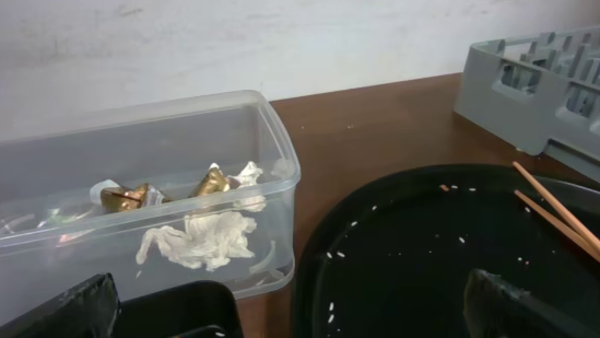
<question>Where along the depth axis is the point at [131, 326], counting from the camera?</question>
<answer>I'd say 9.7 inches.</answer>
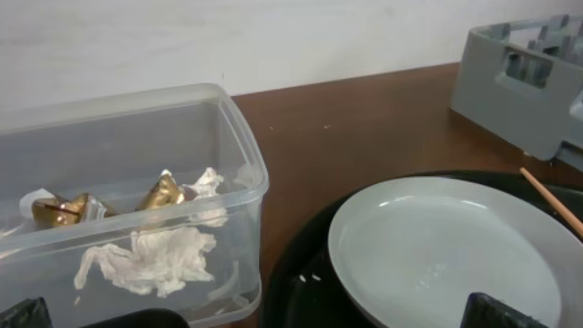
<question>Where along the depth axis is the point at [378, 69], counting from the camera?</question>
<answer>I'd say 27.4 inches.</answer>
